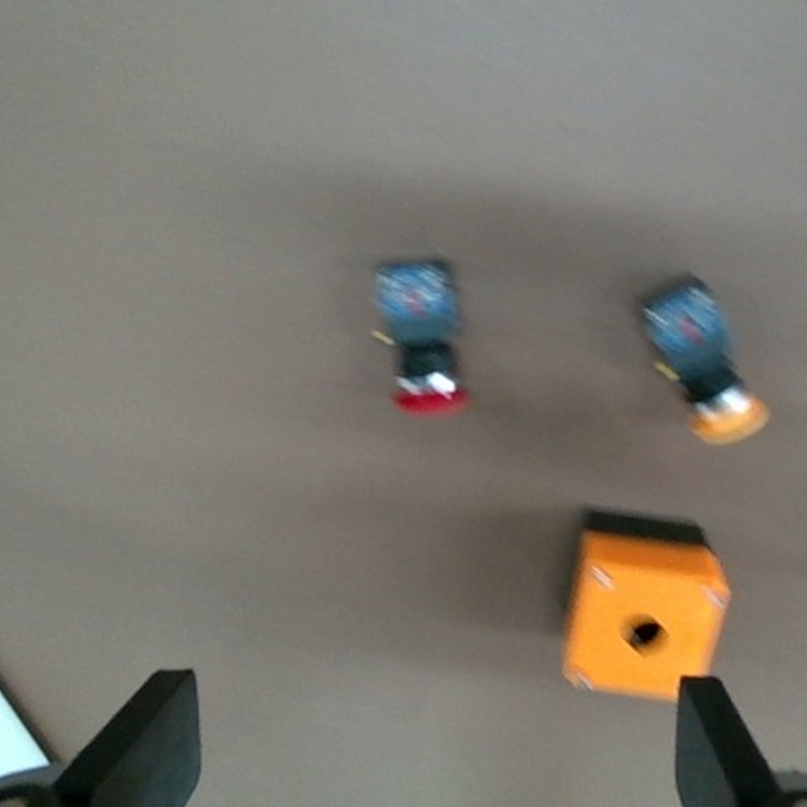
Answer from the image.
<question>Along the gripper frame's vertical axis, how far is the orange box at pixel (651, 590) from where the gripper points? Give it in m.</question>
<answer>down by 0.072 metres</answer>
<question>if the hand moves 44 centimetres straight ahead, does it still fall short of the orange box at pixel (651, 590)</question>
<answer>no</answer>
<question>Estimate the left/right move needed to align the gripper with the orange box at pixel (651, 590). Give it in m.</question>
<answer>right by 0.093 metres</answer>
